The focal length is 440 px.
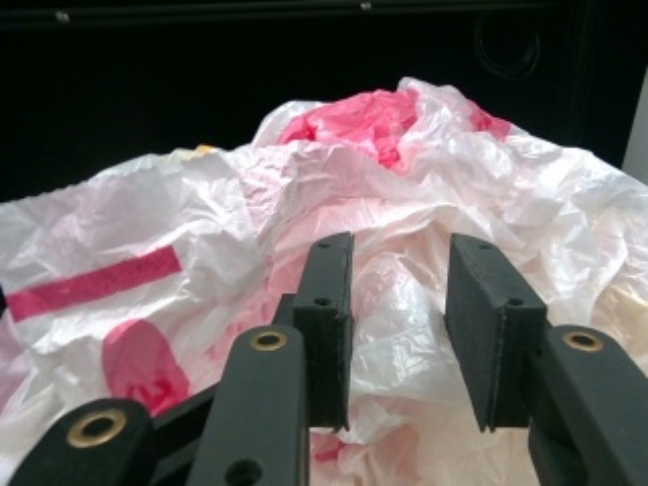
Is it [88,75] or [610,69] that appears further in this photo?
[610,69]

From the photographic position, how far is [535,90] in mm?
1392

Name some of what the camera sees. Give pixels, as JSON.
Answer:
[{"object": "bag", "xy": [543, 203]}]

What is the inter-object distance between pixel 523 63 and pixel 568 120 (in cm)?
23.7

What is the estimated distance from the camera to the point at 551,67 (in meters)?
1.32

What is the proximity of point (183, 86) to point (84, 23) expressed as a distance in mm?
227

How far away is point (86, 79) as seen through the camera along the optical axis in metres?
1.05

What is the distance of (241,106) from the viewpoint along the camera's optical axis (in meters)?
1.18

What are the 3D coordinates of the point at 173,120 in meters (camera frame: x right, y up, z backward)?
(-0.374, 0.308, -1.140)

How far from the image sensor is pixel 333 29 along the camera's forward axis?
3.813ft

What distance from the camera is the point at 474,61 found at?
1.32 m

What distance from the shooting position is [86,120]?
42.76 inches

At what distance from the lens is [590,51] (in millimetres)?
1220

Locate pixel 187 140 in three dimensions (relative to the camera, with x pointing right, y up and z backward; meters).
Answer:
(-0.349, 0.265, -1.173)

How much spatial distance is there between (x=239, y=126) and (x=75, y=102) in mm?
373

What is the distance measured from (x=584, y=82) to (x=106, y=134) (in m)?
1.33

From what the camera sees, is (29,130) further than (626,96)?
No

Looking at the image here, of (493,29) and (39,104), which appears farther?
(493,29)
